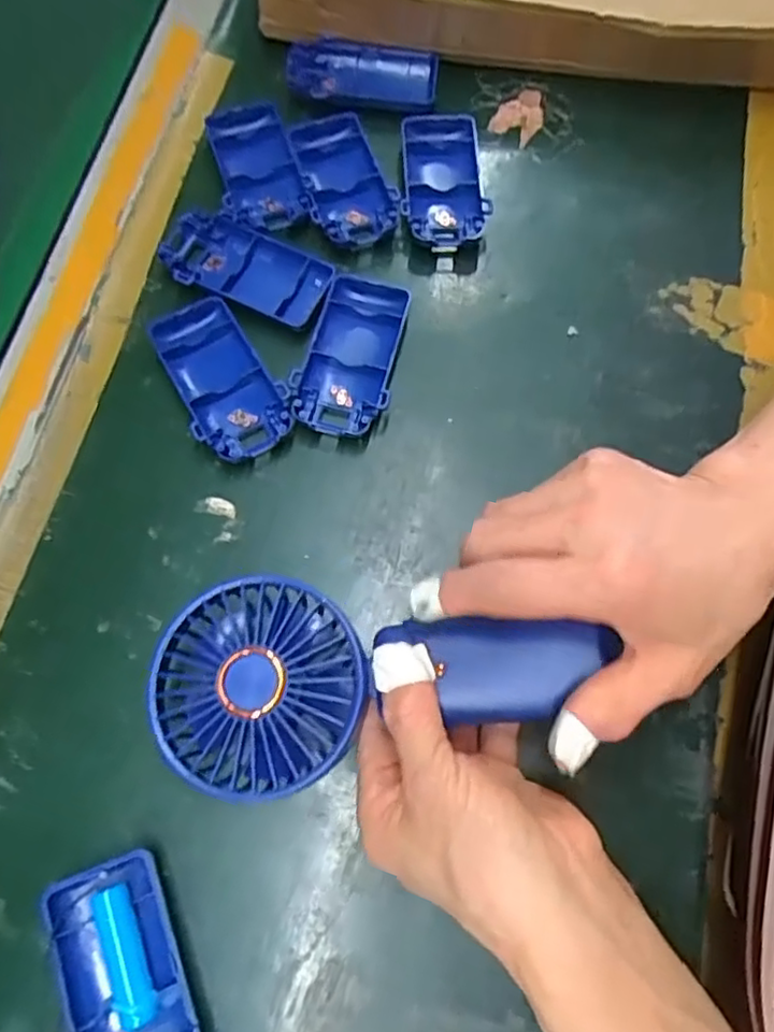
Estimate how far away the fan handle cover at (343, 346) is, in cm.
36.1
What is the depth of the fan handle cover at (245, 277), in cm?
37.4
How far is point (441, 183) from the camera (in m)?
0.394
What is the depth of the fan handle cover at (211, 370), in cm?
35.5
